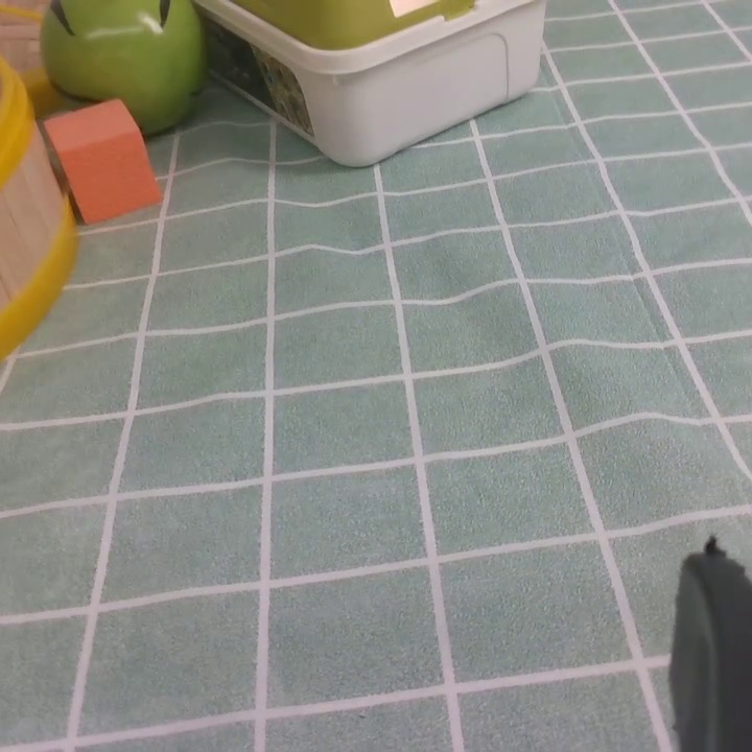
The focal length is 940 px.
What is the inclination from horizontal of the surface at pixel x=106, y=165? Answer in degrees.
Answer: Approx. 90 degrees
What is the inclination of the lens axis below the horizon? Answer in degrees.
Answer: Approx. 42 degrees
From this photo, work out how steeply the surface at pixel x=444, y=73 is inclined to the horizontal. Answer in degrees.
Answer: Approx. 82 degrees
